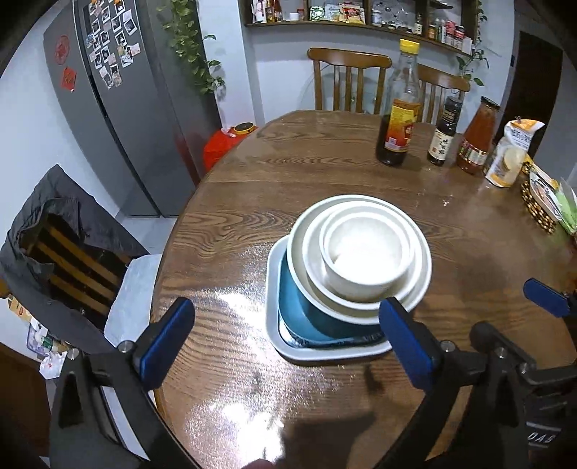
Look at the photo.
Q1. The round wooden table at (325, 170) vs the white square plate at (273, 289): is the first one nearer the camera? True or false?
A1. false

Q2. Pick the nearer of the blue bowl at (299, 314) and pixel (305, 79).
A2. the blue bowl at (299, 314)

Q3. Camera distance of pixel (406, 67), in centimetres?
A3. about 23.4 centimetres

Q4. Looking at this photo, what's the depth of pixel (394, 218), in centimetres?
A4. about 19.9 centimetres

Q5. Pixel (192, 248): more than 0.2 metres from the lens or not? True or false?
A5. true

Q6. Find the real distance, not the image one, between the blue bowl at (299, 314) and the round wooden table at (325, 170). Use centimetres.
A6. about 26.1 centimetres

